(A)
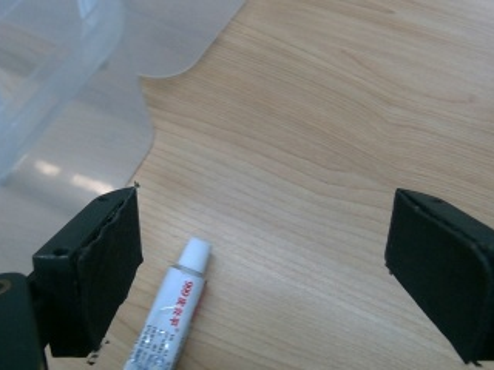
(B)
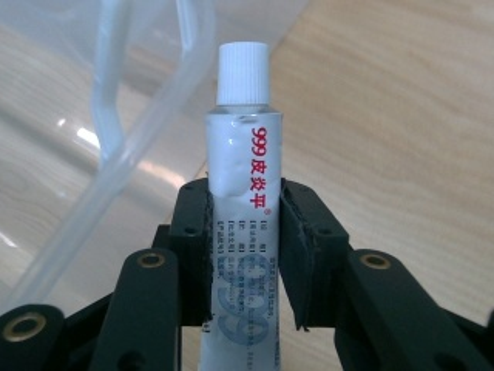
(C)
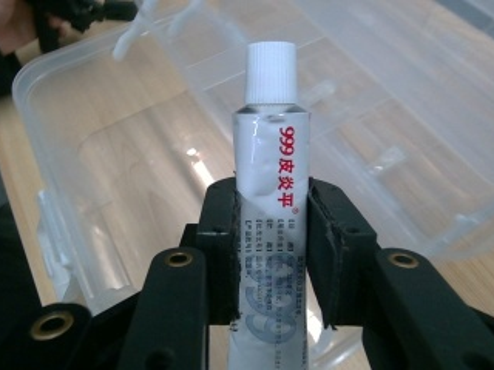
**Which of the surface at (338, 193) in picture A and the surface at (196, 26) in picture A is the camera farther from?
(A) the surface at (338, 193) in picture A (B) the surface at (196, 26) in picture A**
B

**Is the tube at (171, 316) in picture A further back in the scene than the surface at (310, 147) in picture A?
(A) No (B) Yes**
A

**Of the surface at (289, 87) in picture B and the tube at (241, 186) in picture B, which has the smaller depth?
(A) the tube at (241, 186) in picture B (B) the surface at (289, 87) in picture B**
A

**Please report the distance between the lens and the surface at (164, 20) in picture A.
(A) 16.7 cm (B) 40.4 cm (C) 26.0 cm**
C

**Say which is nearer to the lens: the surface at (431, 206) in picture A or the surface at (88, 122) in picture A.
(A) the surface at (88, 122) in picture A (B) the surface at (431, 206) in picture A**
B

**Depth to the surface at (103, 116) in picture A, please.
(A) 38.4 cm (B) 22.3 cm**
B

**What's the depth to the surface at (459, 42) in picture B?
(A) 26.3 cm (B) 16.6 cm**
A

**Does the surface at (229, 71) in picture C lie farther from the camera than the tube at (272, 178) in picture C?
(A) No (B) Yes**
B

